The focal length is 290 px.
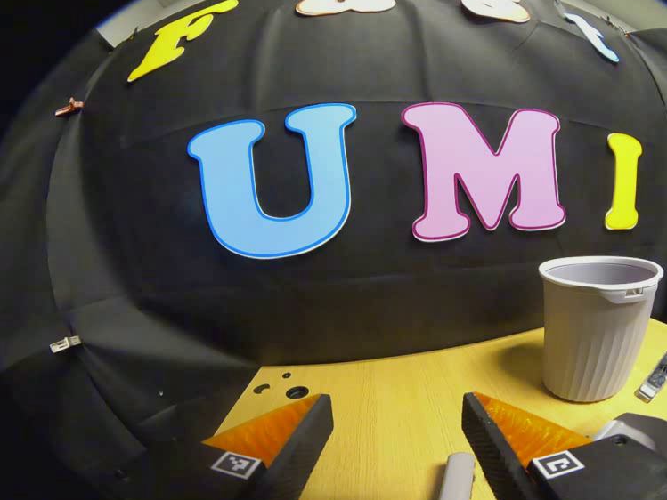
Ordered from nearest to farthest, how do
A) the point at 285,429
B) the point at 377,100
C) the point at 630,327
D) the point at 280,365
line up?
the point at 285,429 → the point at 630,327 → the point at 377,100 → the point at 280,365

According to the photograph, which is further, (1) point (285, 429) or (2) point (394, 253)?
(2) point (394, 253)

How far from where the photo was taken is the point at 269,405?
0.495 metres

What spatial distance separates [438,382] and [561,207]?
0.502 m

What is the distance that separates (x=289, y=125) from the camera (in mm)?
471

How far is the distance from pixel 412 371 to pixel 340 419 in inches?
8.08

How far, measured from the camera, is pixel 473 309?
541 millimetres

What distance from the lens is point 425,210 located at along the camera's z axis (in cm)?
49.2

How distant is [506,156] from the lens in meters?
0.448

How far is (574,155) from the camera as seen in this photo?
43.1 cm

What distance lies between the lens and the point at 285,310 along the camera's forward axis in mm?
568

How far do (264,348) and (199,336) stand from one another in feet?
0.542

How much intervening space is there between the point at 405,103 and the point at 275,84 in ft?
0.831

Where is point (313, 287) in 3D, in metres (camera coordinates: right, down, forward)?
(-0.041, 0.082, 0.550)

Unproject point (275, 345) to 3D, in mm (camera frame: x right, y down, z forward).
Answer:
(-138, 237, 598)

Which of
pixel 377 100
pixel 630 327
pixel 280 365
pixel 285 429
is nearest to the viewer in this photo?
pixel 285 429

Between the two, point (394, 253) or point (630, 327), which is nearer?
point (630, 327)

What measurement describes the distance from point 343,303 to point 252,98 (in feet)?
1.639

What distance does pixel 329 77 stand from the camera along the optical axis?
1.472 feet

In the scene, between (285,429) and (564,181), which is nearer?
(285,429)

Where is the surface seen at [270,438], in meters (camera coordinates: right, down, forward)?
(-0.031, 0.085, 0.091)

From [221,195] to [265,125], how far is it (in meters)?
0.167

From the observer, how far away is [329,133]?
46.6 centimetres
